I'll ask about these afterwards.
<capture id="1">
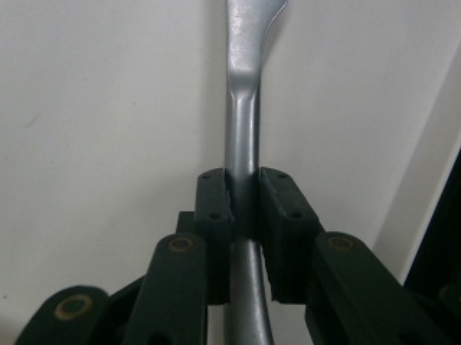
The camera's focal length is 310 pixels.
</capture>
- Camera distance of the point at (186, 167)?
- 11.7 centimetres
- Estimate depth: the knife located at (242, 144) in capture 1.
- 9.6 centimetres
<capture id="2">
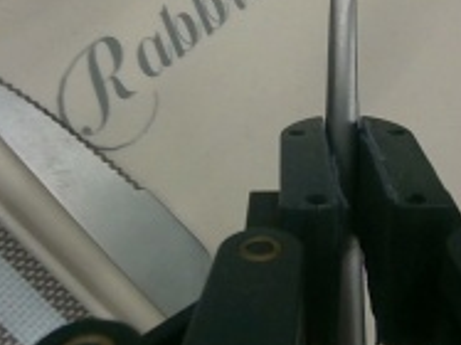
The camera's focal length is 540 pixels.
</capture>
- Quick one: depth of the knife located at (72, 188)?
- 16.0 centimetres
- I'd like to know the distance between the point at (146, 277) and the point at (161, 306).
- 0.9 centimetres
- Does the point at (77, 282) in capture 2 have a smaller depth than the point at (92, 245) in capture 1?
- No
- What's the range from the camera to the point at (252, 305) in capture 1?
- 8.8 centimetres
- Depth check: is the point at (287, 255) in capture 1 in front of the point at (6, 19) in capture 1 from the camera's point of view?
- Yes
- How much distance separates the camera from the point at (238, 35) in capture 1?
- 9.5 centimetres
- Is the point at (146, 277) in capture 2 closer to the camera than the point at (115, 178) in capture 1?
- No
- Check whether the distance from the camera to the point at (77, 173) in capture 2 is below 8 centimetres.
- No
